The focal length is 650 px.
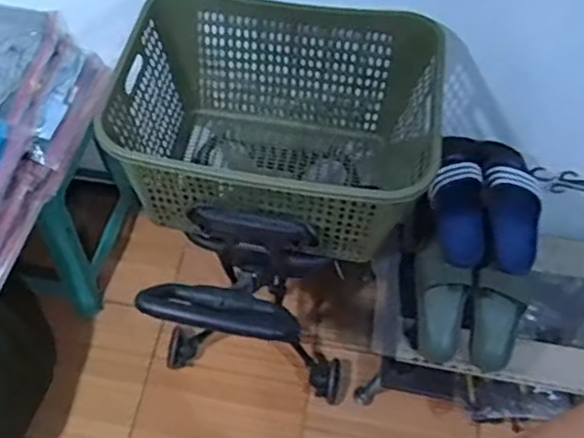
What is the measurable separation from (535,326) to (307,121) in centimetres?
74.6

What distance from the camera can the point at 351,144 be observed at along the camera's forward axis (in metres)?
1.41

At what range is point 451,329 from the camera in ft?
4.22

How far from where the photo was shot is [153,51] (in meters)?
1.18

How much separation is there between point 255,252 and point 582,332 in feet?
2.81

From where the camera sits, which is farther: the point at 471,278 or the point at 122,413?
the point at 122,413

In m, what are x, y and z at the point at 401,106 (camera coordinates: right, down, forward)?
(0.221, -0.233, 1.356)

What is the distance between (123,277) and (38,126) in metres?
0.63

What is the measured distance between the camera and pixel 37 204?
1279 millimetres

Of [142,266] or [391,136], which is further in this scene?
[142,266]

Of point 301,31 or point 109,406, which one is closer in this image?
point 301,31

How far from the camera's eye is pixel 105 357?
1640 mm

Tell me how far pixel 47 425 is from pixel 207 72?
0.91 meters

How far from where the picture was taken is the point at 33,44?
1.28 meters

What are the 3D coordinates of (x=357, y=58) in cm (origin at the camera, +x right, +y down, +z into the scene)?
(12.8, -31.8, 128.7)

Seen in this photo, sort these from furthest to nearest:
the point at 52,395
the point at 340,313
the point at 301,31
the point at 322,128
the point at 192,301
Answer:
the point at 340,313
the point at 52,395
the point at 322,128
the point at 301,31
the point at 192,301

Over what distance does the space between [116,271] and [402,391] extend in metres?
0.81

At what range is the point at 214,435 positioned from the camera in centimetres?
157.9

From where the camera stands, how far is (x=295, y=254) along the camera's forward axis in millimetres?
1223

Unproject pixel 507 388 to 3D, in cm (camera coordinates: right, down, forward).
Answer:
(45.3, 35.8, 148.1)

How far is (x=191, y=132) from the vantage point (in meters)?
1.36

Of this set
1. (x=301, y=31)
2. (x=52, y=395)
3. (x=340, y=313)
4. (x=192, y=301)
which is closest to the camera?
(x=192, y=301)

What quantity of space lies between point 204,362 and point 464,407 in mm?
613
